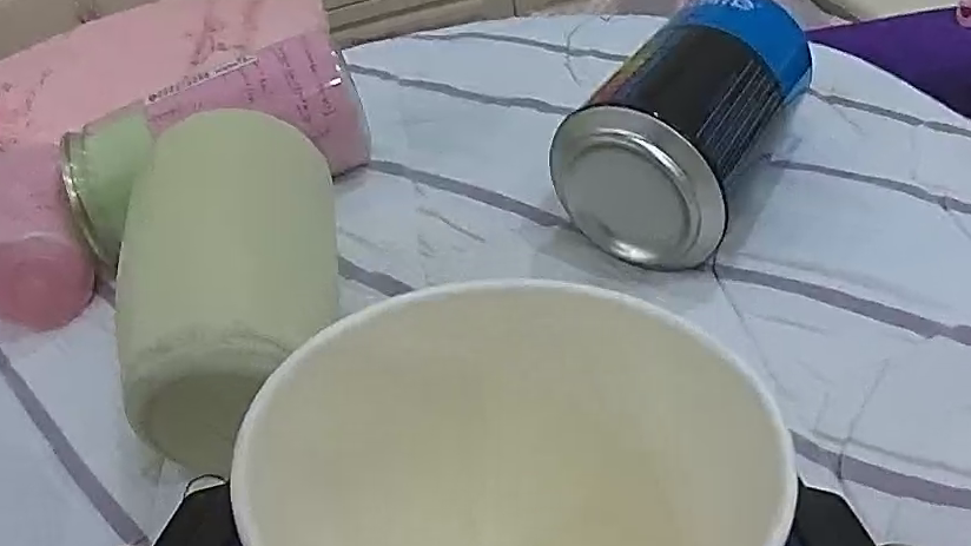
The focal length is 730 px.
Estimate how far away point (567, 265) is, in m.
0.25
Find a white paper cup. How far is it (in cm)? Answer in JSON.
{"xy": [514, 498], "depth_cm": 12.8}
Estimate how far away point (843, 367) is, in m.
0.20
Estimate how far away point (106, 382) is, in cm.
24.2
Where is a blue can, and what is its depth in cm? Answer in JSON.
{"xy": [645, 162], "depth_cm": 21.6}
